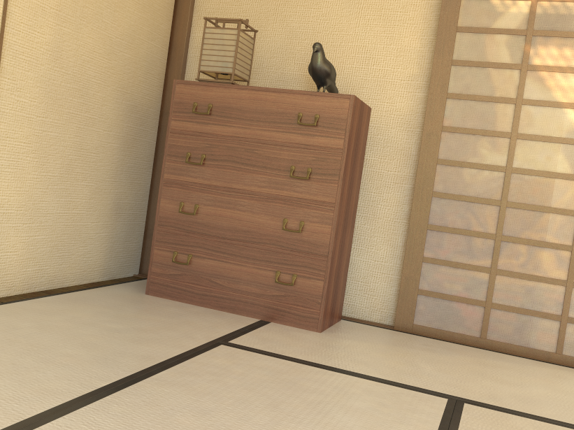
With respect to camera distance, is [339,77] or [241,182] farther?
[339,77]

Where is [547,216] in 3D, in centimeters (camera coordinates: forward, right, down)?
(319, 134, 1)

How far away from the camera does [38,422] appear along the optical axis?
5.38 ft

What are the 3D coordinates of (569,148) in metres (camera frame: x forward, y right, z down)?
(3.15, 1.44, -0.34)

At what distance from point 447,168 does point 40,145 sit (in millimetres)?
2102

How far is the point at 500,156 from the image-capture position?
3265 millimetres

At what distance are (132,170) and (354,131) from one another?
4.80ft

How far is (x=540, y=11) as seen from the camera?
3.20 metres

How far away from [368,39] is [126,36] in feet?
4.60

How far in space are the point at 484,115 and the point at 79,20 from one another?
7.11 feet

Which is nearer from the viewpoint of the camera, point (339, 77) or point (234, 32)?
point (234, 32)

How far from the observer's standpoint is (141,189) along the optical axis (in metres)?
3.93

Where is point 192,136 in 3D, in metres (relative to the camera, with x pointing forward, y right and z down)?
(3.33, -0.51, -0.42)

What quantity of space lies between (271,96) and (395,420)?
1780mm

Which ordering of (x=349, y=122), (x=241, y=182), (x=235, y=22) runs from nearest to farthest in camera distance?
(x=349, y=122), (x=241, y=182), (x=235, y=22)

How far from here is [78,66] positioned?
3.22m

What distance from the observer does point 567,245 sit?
3.15 metres

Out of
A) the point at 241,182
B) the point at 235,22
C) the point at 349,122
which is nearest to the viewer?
the point at 349,122

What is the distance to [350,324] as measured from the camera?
338cm

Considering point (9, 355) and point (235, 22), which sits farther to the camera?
point (235, 22)

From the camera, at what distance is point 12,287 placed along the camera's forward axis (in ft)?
9.89

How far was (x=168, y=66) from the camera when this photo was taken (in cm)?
400

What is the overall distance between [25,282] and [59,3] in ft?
4.54
